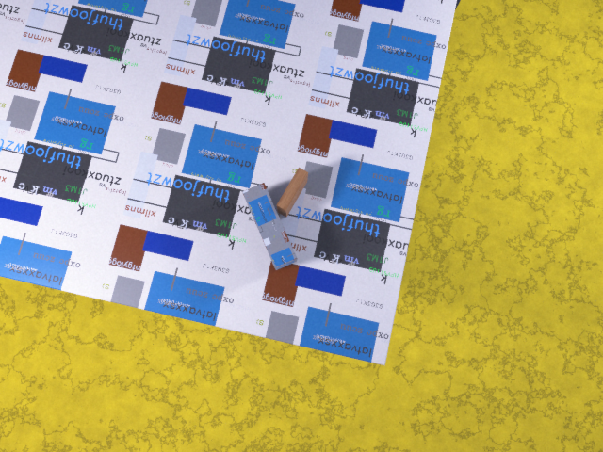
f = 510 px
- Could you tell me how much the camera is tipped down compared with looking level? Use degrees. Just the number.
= 81
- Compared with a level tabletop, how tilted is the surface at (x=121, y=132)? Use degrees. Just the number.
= 0
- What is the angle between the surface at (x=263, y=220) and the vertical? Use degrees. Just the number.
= 90
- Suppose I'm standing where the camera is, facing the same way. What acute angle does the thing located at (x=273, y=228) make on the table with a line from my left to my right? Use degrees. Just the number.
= 66
